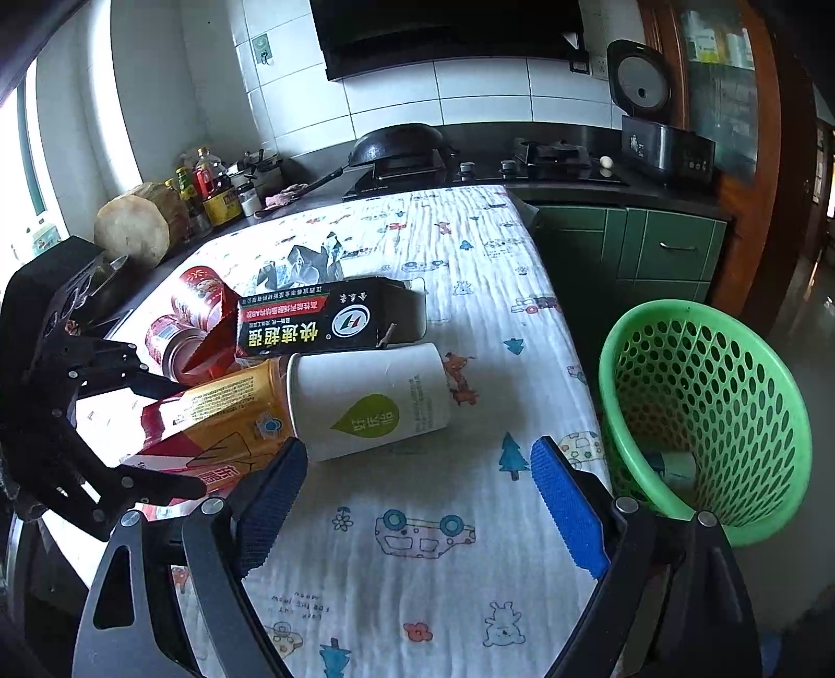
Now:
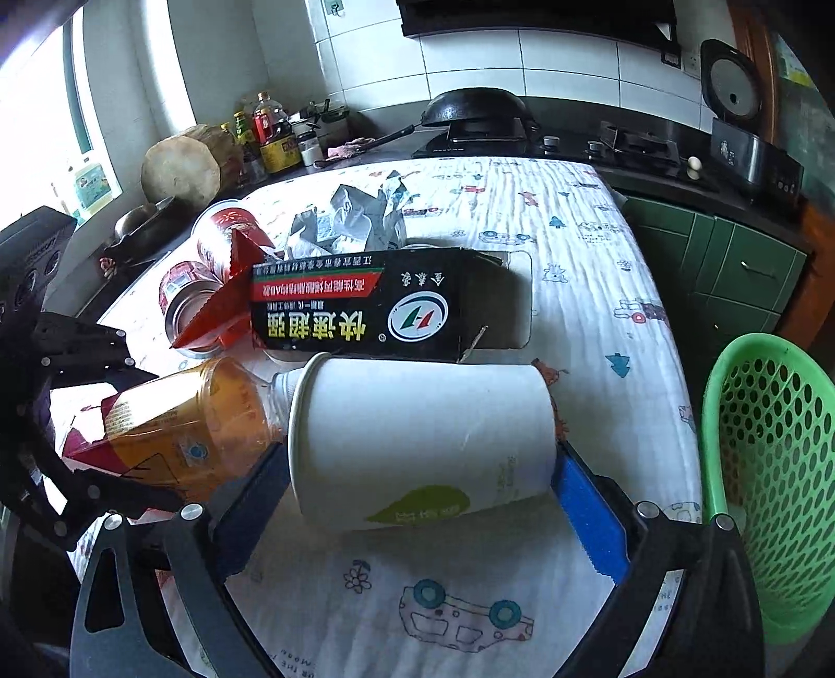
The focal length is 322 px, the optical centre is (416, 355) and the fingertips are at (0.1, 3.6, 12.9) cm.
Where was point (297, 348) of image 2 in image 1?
[269, 353]
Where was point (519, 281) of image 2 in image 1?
[416, 294]
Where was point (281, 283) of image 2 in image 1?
[260, 308]
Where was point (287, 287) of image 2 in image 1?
[264, 310]
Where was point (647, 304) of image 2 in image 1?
[540, 297]
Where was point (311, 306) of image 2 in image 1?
[281, 321]
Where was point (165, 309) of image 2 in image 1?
[159, 357]
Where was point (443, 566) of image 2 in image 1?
[400, 498]
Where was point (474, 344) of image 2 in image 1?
[386, 334]
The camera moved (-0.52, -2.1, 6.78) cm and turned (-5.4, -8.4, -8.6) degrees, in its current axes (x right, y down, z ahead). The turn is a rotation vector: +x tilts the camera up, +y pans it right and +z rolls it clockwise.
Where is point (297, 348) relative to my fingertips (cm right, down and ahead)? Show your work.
Same point in image 1: (269, 353)
Lens distortion: too large to triangulate
Depth by eye ≈ 13.8 cm
Right of the camera ≈ -5.3 cm
Down from the camera ≈ -0.3 cm
From the fingertips = (right, down, depth) - fingertips = (-5.3, -0.3, 13.8) - (0.1, 3.6, 12.9) = (-5.4, -3.9, 0.9) cm
If I closed now, would that point be between the fingertips? no
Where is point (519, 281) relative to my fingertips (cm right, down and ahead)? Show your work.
Same point in image 1: (416, 294)
Lens distortion: too large to triangulate
Depth by eye ≈ 12.3 cm
Right of the camera ≈ 4.1 cm
Down from the camera ≈ -3.0 cm
From the fingertips = (right, down, depth) - fingertips = (4.1, -3.0, 12.3) - (0.1, 3.6, 12.9) = (4.0, -6.6, -0.6) cm
If I closed now, would that point be between the fingertips? no
